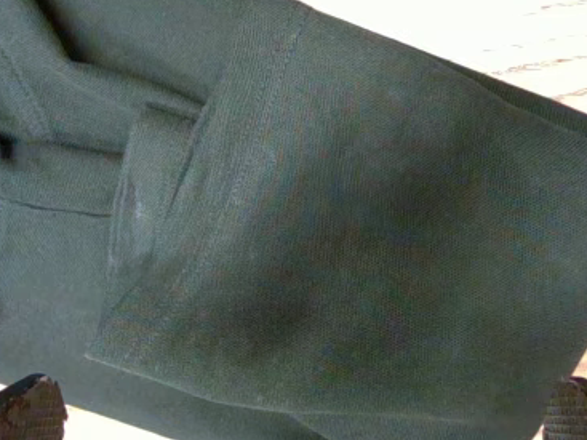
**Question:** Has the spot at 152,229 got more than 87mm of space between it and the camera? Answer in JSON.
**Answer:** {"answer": true}

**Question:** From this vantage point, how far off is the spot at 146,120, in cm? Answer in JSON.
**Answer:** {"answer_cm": 19.3}

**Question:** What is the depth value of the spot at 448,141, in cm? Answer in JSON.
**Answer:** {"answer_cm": 18.0}

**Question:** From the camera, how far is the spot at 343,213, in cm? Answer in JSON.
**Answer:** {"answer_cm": 18.5}

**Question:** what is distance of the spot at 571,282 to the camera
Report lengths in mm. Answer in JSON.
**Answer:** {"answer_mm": 187}

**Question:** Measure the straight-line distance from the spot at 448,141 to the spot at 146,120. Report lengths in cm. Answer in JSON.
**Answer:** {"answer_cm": 11.0}

